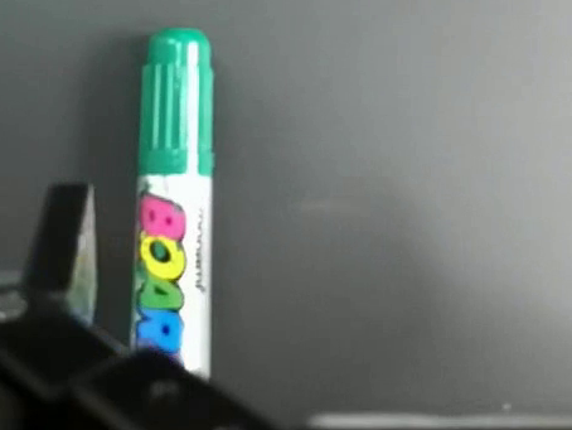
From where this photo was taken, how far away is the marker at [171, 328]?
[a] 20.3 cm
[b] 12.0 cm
a
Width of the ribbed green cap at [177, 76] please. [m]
0.016 m.
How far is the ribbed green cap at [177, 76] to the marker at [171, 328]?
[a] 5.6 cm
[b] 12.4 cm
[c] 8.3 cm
a
